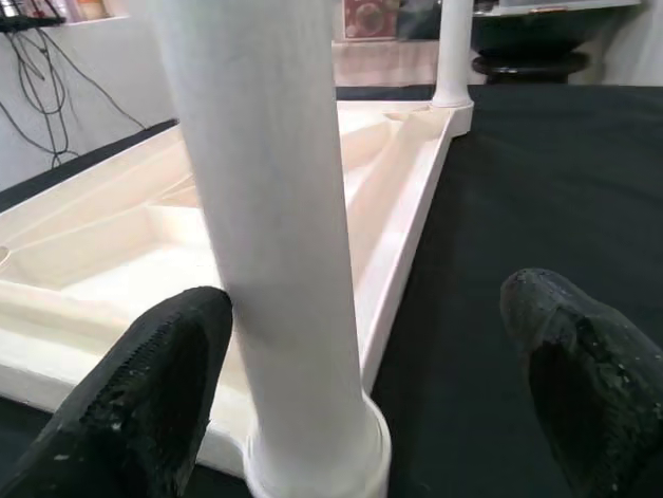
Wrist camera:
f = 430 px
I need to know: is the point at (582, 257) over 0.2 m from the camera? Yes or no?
yes
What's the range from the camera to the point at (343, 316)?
0.100 m
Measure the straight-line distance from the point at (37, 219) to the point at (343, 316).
0.341 m
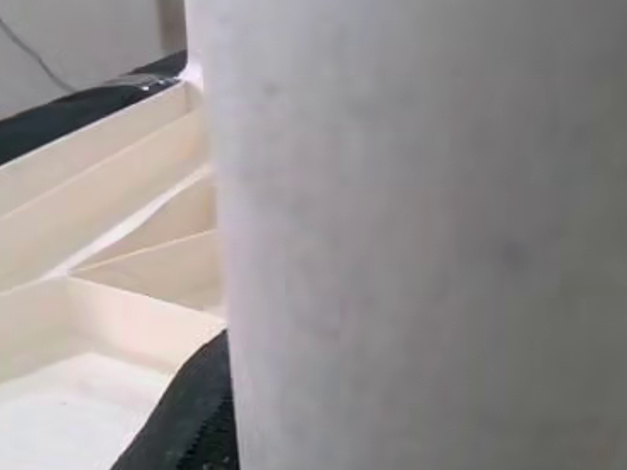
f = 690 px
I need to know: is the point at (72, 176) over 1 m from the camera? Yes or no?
no
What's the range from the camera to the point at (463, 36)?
0.044 m
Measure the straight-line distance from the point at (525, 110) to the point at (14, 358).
0.299 m
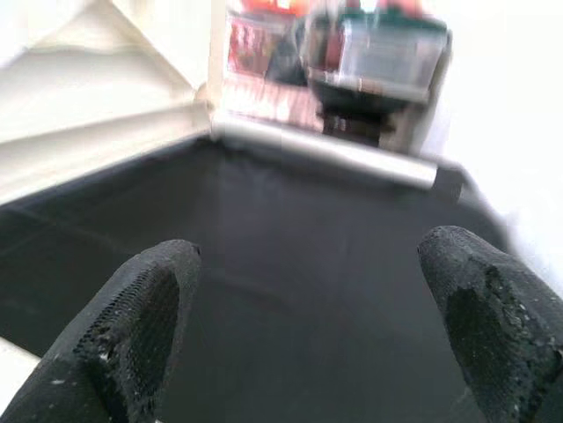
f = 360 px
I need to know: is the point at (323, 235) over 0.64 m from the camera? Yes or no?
no
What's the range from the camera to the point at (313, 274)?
0.335 m
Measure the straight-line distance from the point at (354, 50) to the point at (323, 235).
0.720 m
